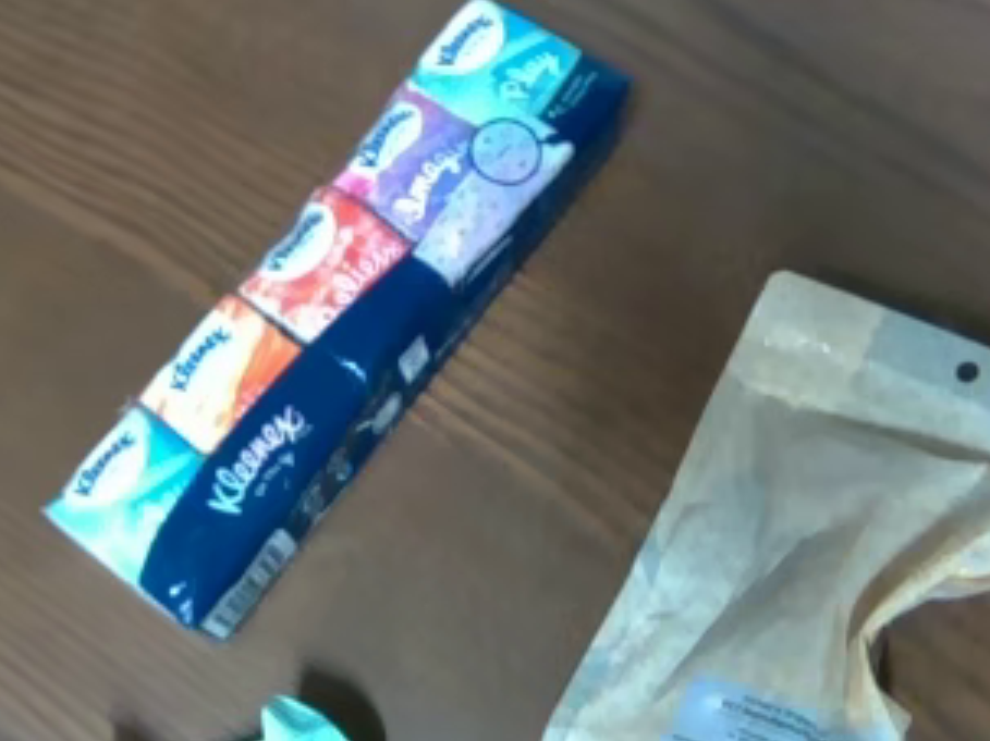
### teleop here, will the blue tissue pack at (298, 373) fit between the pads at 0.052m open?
nope

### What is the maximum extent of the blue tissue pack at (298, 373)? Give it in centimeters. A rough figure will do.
27cm

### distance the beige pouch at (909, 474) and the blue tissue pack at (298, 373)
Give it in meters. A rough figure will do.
0.22m

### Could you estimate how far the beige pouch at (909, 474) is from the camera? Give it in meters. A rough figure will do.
0.37m

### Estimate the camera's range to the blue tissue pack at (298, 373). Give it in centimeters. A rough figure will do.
38cm

